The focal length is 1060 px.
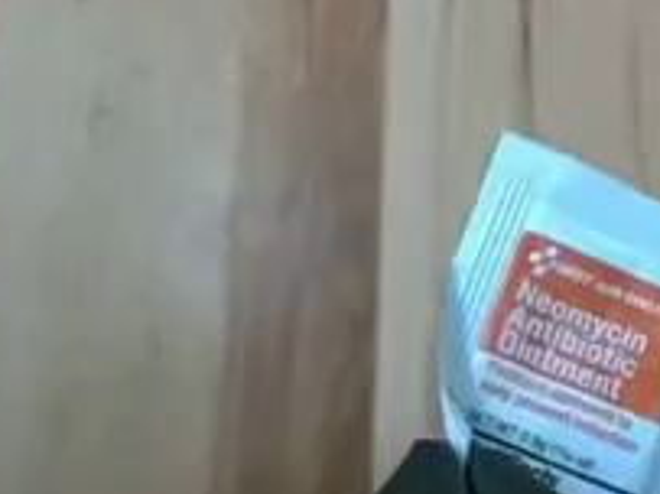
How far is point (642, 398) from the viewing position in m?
0.111

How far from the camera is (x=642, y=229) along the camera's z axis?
0.117 m

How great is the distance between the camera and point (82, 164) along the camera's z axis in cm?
10.9

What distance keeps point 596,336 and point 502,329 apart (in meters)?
0.011

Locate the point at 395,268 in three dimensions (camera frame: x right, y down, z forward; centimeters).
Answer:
(0.7, 0.2, 11.2)

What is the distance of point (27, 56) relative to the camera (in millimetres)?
111

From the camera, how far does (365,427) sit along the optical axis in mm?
106

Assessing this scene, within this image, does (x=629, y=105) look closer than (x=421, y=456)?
No

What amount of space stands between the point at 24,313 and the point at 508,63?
6.0cm

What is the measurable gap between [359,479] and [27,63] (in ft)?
0.177

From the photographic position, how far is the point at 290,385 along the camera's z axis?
10.6 centimetres

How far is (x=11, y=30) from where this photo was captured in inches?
4.38

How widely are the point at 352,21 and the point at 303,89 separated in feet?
0.034

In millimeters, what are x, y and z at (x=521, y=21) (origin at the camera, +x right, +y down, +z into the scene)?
(22, -26, 123)

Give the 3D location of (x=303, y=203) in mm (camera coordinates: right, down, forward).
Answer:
(-3, -4, 112)

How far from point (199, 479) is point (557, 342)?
4.0 cm

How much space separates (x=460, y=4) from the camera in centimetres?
12.3

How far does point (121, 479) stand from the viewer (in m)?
0.100
